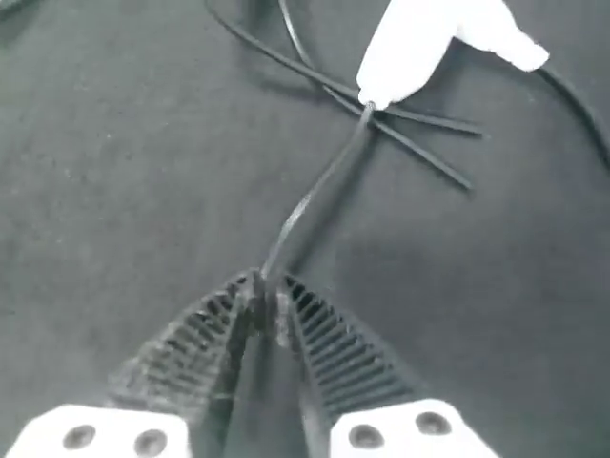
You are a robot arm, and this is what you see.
### Compute the depth of the spot at column 495, row 94 in camera coordinates. No need to be exact.
about 6 in

### I'd like the distance from the camera to the spot at column 419, row 205. No need to be exact.
about 6 in

### How far does the camera sit from the spot at column 552, row 282? No need to be exact.
about 6 in

### how far between the spot at column 340, row 343 and the spot at column 62, row 294
No need to be exact.
about 5 in

### Quick sanity check: the spot at column 111, row 29 more than 3 in out from the camera?
yes

### I want to know how far the spot at column 340, row 343 is from the camera. No need to be exact.
about 4 in

### Camera-to-spot at column 422, row 93 range? No need to be exact.
about 6 in

